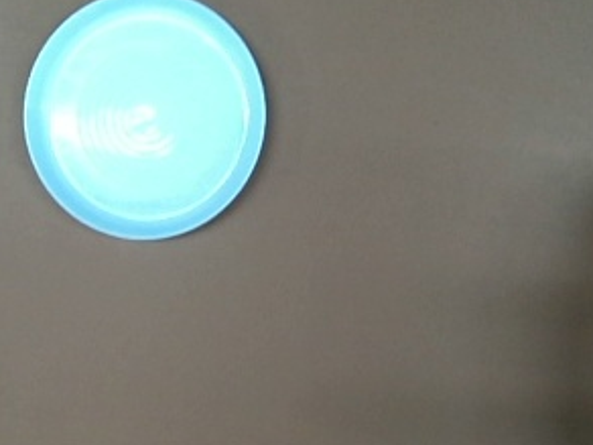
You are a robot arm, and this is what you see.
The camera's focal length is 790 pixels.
1. Does the point at [108, 47] lie beyond 40 cm of the camera?
[a] Yes [b] No
[a]
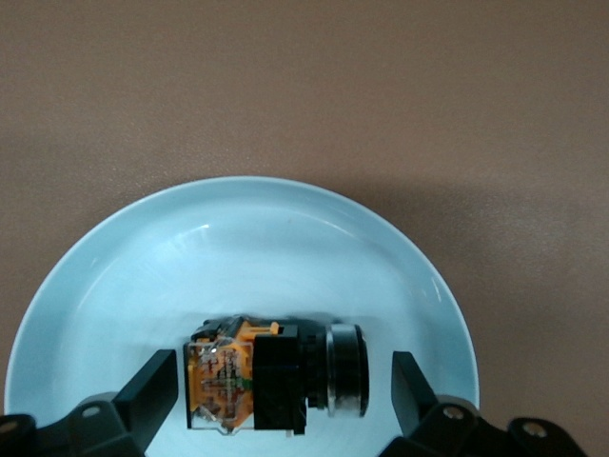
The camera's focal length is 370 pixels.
2. Does the point at [274, 335] lie beyond 30 cm of the camera?
[a] No [b] Yes
[a]
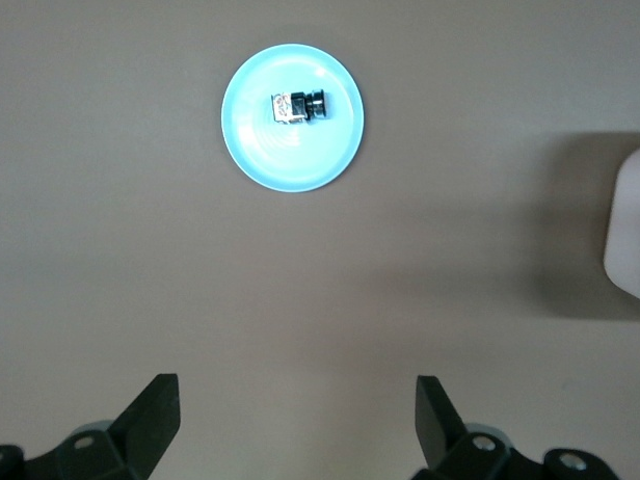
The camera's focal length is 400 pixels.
3. Does the point at [391, 298] lie beyond 40 cm of the camera?
[a] No [b] Yes
[b]
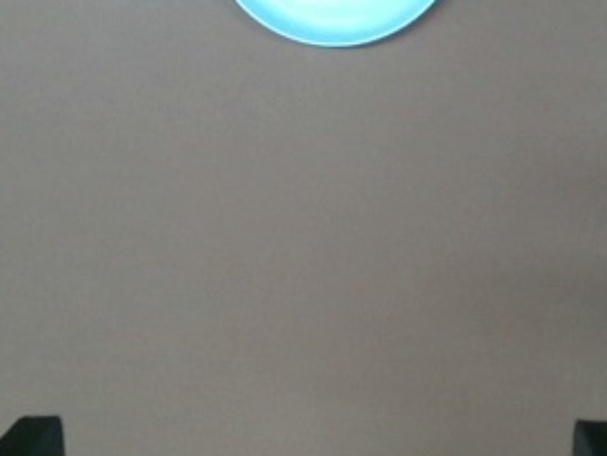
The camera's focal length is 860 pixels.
4. Does the point at [374, 38] lie beyond 75 cm of the camera?
[a] No [b] Yes
[a]
